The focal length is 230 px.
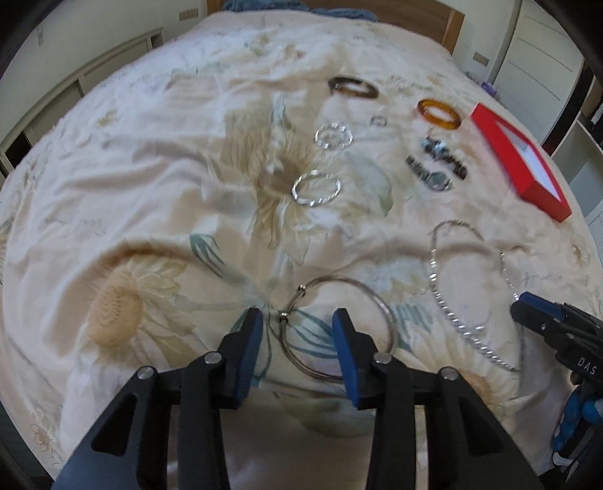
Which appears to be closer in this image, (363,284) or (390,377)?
(390,377)

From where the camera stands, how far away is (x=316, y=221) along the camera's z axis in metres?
0.160

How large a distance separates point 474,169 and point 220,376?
33.2 centimetres

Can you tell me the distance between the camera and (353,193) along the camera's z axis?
0.578 ft

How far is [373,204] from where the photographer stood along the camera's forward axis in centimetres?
17.2

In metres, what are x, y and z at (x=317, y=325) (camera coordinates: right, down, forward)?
(0.010, 0.040, 0.126)

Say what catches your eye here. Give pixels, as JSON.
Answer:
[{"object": "large silver hoop", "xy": [383, 307]}, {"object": "small ring", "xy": [378, 120]}]

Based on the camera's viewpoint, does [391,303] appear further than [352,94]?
No

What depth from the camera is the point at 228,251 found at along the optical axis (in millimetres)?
130

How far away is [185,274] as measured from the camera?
10.9 centimetres

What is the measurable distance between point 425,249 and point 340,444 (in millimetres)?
139

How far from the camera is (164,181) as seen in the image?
0.481ft

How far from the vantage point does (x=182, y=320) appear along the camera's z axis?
0.099 metres

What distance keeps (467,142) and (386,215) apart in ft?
0.804

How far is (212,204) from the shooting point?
0.144 meters

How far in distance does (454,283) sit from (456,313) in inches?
0.90

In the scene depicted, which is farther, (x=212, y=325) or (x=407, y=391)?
(x=212, y=325)

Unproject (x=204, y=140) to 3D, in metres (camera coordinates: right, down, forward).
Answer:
(-0.076, -0.091, 0.159)
